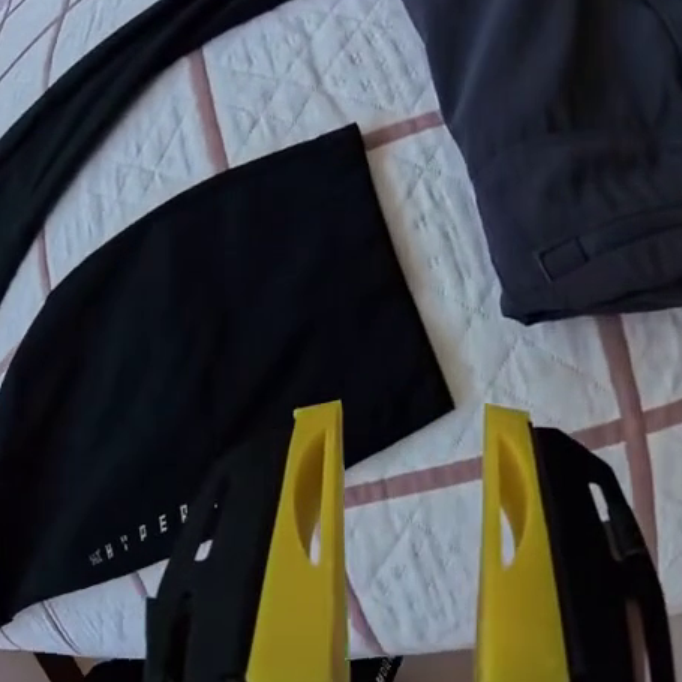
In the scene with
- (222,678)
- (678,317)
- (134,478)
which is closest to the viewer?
(222,678)

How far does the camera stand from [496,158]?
0.170 metres

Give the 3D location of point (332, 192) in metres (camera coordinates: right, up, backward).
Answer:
(-0.007, 0.083, -0.235)

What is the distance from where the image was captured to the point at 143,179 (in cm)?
28.1

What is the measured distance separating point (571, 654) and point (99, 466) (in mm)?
308

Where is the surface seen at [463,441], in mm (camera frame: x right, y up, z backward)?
(63, -51, -207)

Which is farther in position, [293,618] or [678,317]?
[678,317]

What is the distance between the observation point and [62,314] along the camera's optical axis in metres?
0.287

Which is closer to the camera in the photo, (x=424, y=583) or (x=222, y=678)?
(x=222, y=678)

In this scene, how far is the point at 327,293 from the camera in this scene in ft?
0.757

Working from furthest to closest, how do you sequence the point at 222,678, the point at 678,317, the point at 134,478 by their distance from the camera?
the point at 134,478 → the point at 678,317 → the point at 222,678

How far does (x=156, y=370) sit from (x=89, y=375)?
6.6 centimetres

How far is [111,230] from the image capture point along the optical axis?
285mm

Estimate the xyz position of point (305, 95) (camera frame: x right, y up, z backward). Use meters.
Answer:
(-0.027, 0.152, -0.246)

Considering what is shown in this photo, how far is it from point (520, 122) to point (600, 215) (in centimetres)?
5.2

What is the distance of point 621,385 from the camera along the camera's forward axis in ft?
0.616

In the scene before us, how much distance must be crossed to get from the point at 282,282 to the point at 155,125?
170 mm

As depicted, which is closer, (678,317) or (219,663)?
(219,663)

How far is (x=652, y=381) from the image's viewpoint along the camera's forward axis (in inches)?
7.27

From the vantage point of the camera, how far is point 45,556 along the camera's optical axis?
0.928 ft

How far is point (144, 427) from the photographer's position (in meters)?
0.260

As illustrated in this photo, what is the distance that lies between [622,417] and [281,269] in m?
0.202
